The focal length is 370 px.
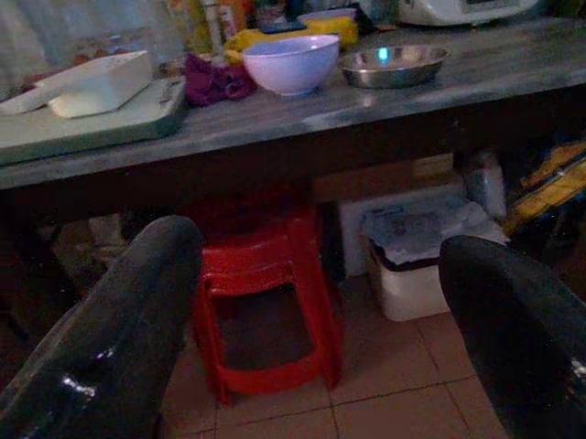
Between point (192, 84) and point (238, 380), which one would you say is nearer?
point (192, 84)

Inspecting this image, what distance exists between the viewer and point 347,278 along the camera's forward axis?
1206 mm

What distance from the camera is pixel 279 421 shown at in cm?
86.1

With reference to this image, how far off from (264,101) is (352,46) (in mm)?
328

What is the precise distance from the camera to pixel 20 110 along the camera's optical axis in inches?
15.20

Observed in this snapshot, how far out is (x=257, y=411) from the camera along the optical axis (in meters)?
0.885

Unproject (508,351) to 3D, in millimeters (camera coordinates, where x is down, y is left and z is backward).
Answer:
(26, -41, -72)

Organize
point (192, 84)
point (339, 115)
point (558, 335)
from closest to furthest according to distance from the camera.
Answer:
point (558, 335) → point (339, 115) → point (192, 84)

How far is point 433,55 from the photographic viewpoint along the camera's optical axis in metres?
0.528

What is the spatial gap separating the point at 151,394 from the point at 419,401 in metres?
0.928

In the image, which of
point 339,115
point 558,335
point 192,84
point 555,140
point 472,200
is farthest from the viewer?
point 472,200

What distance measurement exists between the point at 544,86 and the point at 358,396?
743 millimetres

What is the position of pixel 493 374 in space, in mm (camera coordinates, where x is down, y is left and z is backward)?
(32, -41, -77)

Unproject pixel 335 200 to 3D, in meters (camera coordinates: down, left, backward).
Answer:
(-0.052, -0.110, -1.017)

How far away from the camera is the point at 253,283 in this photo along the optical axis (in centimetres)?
71.8

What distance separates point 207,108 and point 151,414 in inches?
20.63

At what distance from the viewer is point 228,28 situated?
79.9 cm

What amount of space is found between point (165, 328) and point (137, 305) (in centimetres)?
1.1

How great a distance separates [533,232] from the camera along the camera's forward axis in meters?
1.022

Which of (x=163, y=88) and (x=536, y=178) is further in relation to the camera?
(x=536, y=178)

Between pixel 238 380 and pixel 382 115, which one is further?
pixel 238 380

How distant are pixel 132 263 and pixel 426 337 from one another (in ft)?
3.376

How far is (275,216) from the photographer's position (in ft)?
2.435
